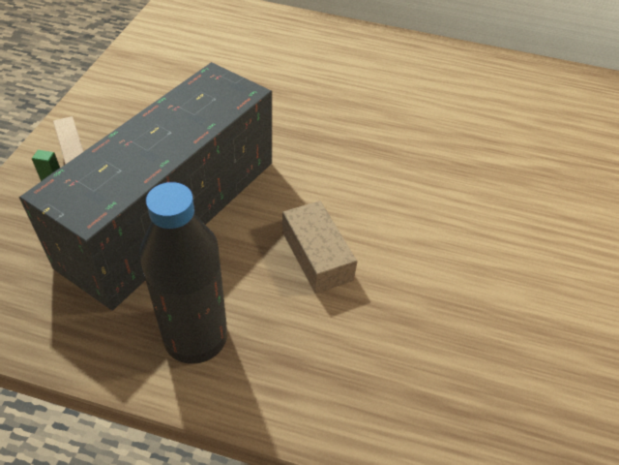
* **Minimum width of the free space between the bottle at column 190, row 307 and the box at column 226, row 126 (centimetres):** 4.8 cm
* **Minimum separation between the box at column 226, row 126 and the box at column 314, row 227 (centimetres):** 6.9 cm
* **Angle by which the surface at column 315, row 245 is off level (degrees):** 0 deg
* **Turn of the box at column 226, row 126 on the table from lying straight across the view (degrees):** 56 deg
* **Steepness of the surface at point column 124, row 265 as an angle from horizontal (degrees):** 90 deg
